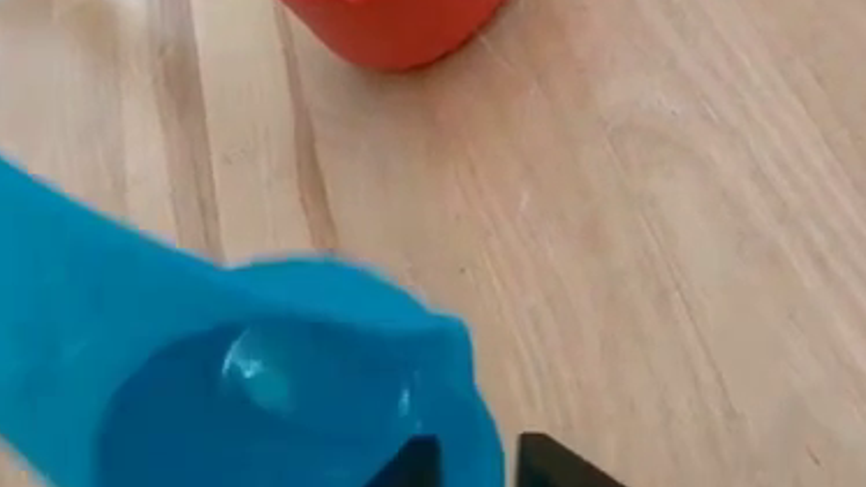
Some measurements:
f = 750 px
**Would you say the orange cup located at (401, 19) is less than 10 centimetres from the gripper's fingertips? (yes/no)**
No.

